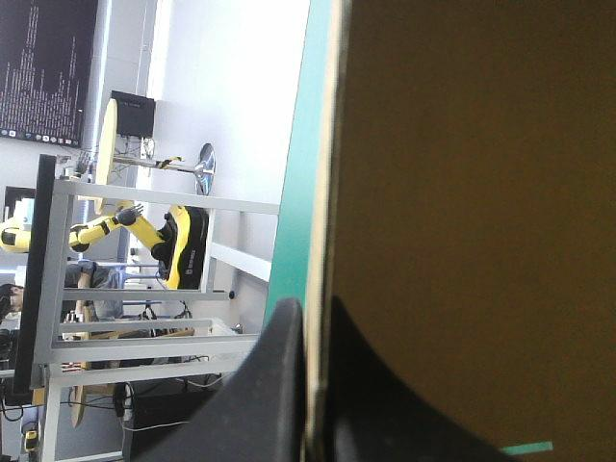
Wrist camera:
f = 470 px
- Order the spot at <285, 425> and the spot at <120, 255> by distance to the camera: which is closest? Reply in plain English.
- Between the spot at <285, 425> and the spot at <120, 255>, the one more in the foreground is the spot at <285, 425>.
- Between the spot at <131, 28> and the spot at <128, 47>, how far is it, in meters? Reply in plain English.
- The vector from the spot at <128, 47> to the spot at <131, 28> has a length of 0.20m.
- Find the distance between the spot at <120, 84> and the spot at <285, 425>. (Unit: meters) Reply in plain English.
- Measured point to point, the spot at <120, 84> and the spot at <285, 425> are 5.40m apart.
- The spot at <335, 390> — depth, in meters? Reply in plain English.
- From the lens, the spot at <335, 390> is about 0.08m away.
- depth from camera for the spot at <128, 47>
(Unit: meters) Reply in plain English.
- The range from the camera to the spot at <128, 47> is 4.96m.
- In three-dimensional space, how far apart are the spot at <120, 255> and the spot at <75, 100>, in meters? Reply in plain English.
- A string stretched from the spot at <120, 255> to the spot at <75, 100> would measure 1.79m.
- What distance separates the spot at <131, 28> from the camera, in meters? Reply in plain English.
- The spot at <131, 28> sits 4.96m from the camera.
